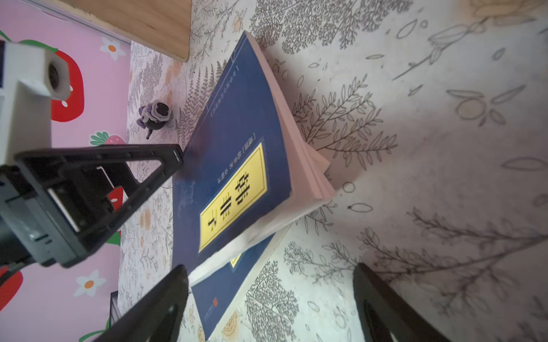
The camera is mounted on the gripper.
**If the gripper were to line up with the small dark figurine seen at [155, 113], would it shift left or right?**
Left.

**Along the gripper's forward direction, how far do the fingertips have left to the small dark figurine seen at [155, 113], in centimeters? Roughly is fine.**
~22 centimeters.

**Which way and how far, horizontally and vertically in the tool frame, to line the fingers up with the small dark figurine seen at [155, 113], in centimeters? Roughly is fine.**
Left by 16 centimeters; up by 3 centimeters.

